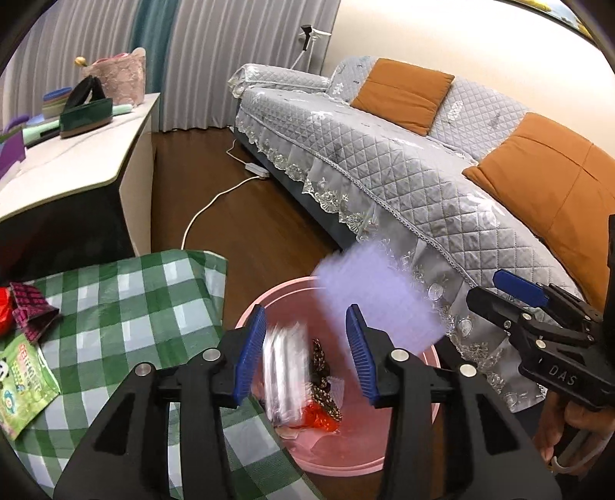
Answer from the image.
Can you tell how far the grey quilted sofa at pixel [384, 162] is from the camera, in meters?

0.512 meters

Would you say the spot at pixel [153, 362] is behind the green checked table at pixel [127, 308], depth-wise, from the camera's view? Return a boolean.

false

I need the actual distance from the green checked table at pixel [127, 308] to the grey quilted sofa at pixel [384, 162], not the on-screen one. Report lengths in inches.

21.9 inches

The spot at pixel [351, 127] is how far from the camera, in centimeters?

58.3 centimeters

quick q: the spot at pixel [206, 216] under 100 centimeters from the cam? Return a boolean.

true

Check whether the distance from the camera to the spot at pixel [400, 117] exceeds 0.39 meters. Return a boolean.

true

